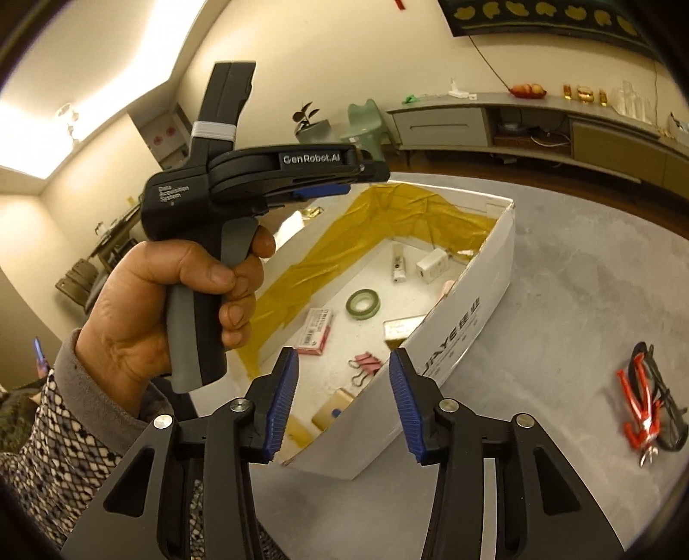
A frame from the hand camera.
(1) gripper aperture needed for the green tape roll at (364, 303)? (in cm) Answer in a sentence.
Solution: The green tape roll at (364, 303) has a width of 4.7 centimeters.
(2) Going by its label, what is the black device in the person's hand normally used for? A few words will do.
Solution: Acquiring data
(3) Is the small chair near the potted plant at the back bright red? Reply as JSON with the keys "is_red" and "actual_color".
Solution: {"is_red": false, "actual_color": "pale green"}
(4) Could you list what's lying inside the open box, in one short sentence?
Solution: The box holds a green ring-shaped roll, pinkish clips and several small cartons or blocks.
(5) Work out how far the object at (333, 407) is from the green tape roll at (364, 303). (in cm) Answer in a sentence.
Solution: The green tape roll at (364, 303) lies at a distance from the object at (333, 407) of about 17.2 centimeters.
